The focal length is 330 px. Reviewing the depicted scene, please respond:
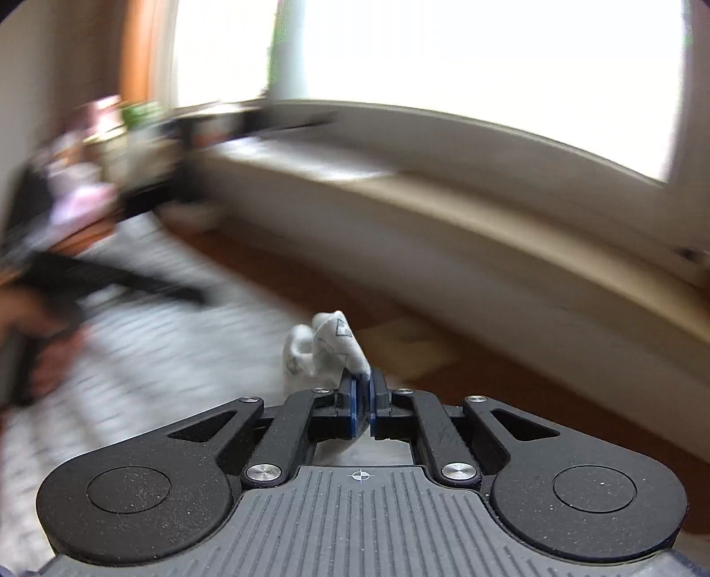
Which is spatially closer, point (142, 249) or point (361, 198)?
point (361, 198)

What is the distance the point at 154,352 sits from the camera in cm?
20.3

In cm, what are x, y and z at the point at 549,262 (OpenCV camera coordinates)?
(11.1, -2.4, 17.2)

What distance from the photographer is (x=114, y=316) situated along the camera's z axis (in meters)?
0.225

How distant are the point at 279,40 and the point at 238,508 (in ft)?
1.805

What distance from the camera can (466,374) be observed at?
0.765 feet

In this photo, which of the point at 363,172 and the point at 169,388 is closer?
the point at 169,388

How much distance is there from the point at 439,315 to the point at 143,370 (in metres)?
0.241

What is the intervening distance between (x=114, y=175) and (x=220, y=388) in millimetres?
645

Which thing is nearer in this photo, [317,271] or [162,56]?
[317,271]

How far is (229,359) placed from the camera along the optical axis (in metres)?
0.209

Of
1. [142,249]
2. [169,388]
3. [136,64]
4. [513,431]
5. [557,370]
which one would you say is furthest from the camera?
[136,64]

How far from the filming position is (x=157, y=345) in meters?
0.209

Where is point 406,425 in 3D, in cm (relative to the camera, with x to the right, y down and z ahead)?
(1.3, 3.4, 8.8)

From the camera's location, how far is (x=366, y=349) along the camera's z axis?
9.66 inches

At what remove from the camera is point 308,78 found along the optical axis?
410 millimetres

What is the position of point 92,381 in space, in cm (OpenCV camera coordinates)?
(-18.5, 5.4, 16.9)

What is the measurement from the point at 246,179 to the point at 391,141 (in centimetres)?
16.5

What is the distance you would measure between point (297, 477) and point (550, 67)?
1.294 feet

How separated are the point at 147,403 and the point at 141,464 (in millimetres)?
149

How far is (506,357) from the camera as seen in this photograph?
0.251 meters

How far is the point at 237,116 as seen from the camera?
0.398 metres

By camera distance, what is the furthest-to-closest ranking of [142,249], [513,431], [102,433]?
[142,249], [102,433], [513,431]
